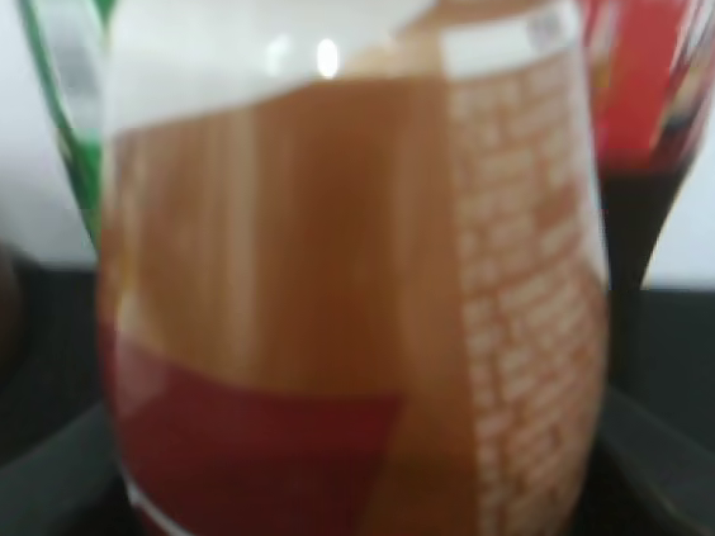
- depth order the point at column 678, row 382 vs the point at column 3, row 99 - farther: the point at column 3, row 99
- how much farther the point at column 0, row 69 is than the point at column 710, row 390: 47 millimetres
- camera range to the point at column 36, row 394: 238 millimetres
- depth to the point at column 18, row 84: 267 millimetres
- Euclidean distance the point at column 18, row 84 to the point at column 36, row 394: 131 millimetres
